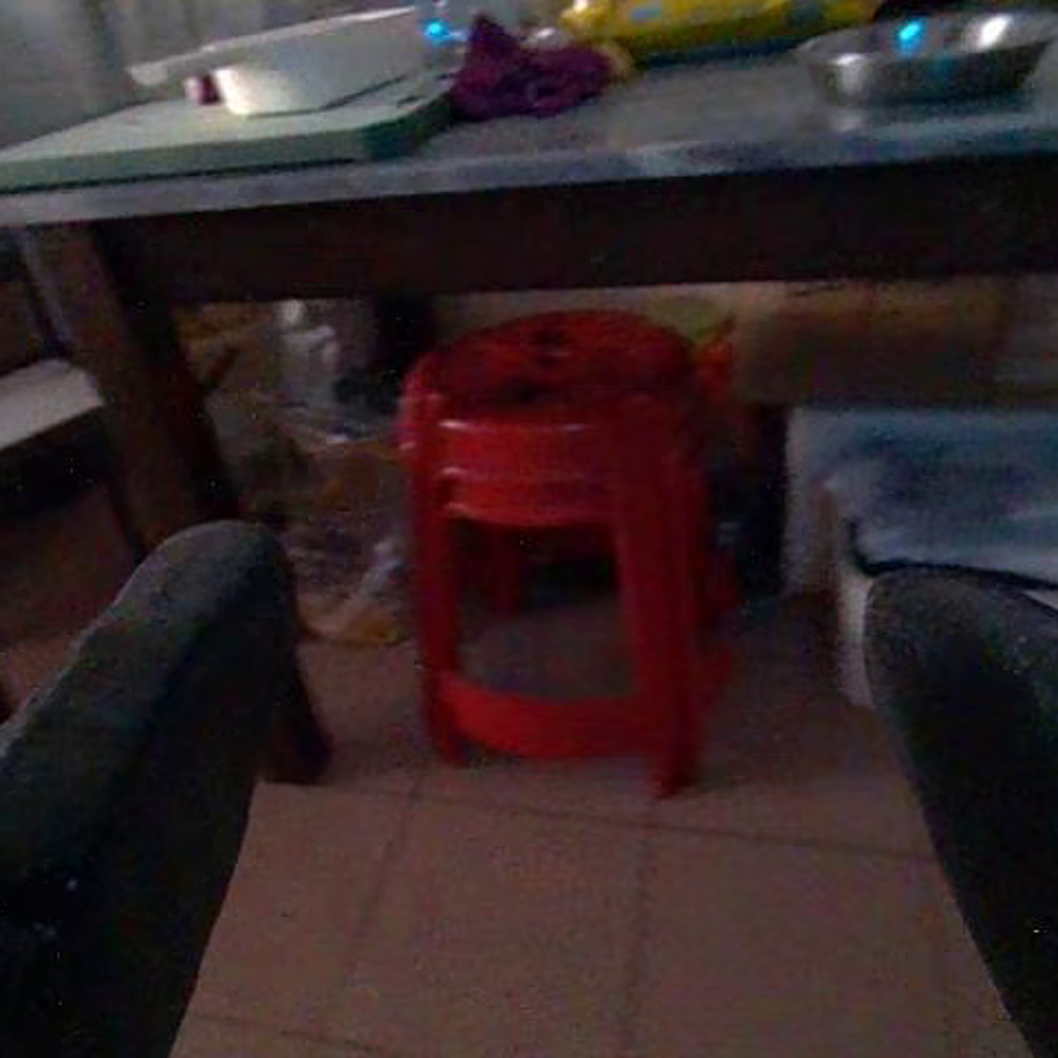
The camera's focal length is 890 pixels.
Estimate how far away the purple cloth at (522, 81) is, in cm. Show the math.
Actual size ≈ 10.3 cm
Edges: (464, 63), (582, 100)
Size in pixels = √((582 - 464)² + (100 - 63)²) = 124 px
Distance = focal length × actual size / size in pixels = 890 × 10.3 / 124 = 73.9 cm
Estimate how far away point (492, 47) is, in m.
0.707
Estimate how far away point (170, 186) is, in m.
0.626
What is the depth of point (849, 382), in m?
1.070
